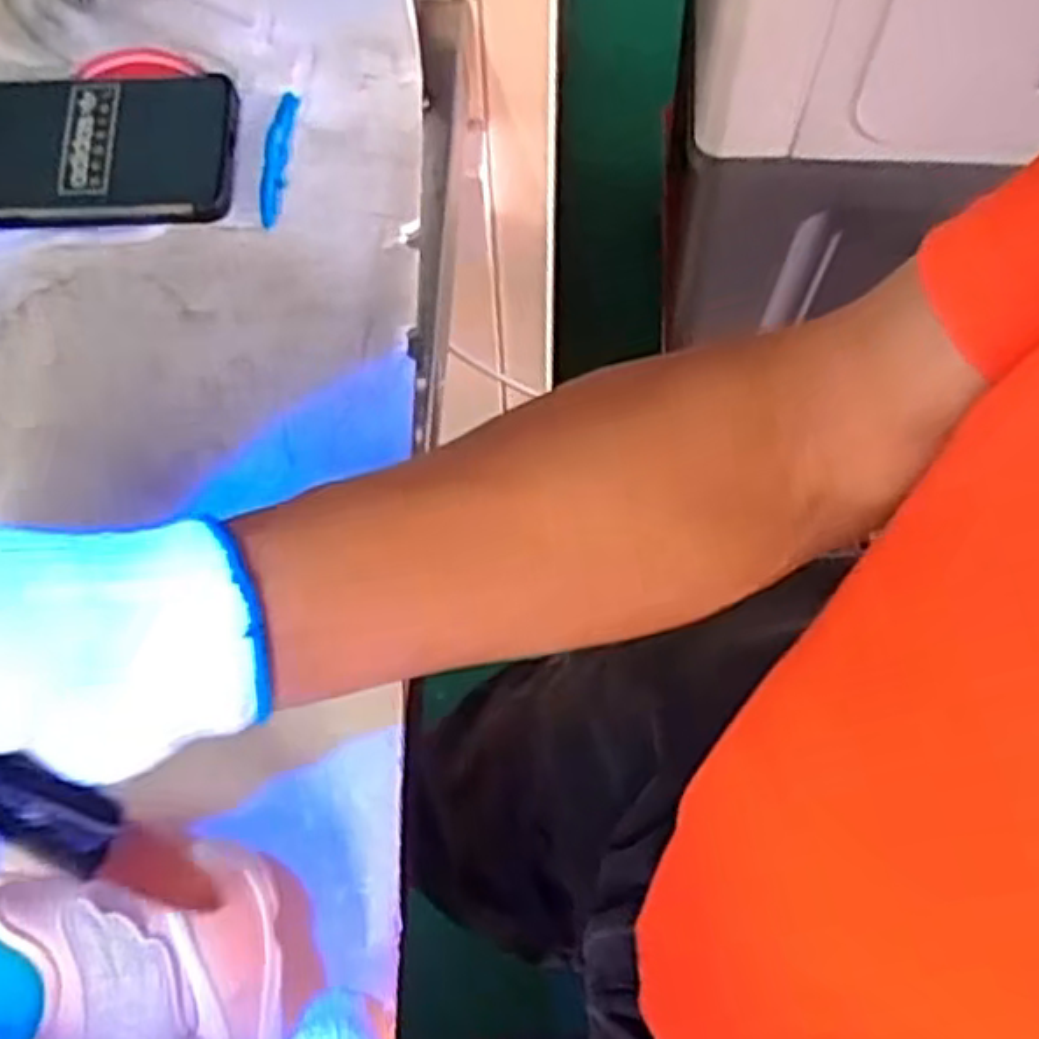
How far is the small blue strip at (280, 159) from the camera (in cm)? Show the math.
Endpoints: (288, 91), (264, 228)
True size ≈ 6.6 cm
Apparent size = sqrt((288 - 264)^2 + (228 - 91)^2) = 139 px
Focal length ≈ 1090 px
Depth = focal length * true size / apparent size = 1090 * 6.6 / 139 = 51.8 cm
